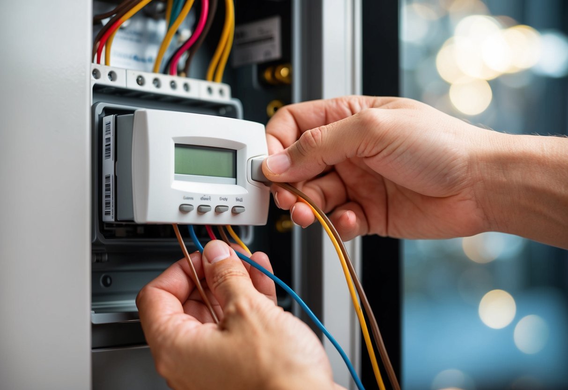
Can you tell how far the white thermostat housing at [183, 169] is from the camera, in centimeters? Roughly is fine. 59 centimeters
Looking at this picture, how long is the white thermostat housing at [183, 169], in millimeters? 125 millimeters
